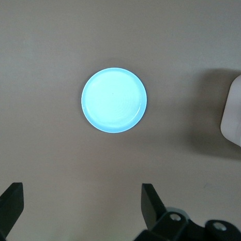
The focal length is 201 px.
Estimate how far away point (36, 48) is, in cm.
57.7
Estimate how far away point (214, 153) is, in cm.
60.6
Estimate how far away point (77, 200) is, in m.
0.65
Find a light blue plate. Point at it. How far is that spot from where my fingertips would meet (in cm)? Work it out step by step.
Where the fingertips would meet: at (82, 195), depth ~ 16.4 cm
Light blue plate: at (115, 99), depth ~ 58.6 cm
Forward = object depth - fingertip depth = 58.6 - 16.4 = 42.2 cm
Right of the fingertips ~ 7.0 cm
Down from the fingertips ~ -11.9 cm
Total distance = sqrt(forward**2 + right**2 + down**2) = sqrt(42.2**2 + 7.0**2 + (-11.9)**2) = 44.4 cm
